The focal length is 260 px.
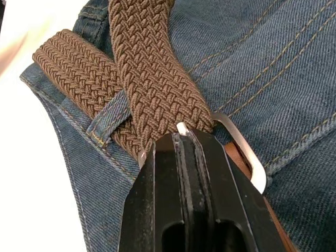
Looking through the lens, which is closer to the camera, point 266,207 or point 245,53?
point 266,207

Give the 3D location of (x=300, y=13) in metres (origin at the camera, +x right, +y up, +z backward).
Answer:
(0.060, 0.050, -0.115)

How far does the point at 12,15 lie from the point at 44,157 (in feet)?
1.18

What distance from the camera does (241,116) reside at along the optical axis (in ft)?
0.36

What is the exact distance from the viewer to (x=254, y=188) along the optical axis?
0.07 meters

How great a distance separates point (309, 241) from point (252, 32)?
9.4 cm

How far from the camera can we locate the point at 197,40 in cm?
13.9

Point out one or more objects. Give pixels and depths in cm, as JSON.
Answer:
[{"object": "silver buckle", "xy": [247, 156], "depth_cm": 9.1}]

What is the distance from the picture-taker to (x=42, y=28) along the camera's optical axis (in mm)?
325

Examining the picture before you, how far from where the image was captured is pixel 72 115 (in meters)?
0.16

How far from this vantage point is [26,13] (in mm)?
392

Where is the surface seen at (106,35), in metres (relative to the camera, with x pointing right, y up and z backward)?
(-0.041, 0.060, -0.173)

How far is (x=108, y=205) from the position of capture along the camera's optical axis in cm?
13.3

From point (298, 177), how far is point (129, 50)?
88 millimetres

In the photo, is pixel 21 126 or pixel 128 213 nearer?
pixel 128 213

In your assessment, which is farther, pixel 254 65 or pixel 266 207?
pixel 254 65

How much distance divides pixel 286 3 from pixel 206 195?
11.0 centimetres

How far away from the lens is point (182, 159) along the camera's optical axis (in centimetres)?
7.2
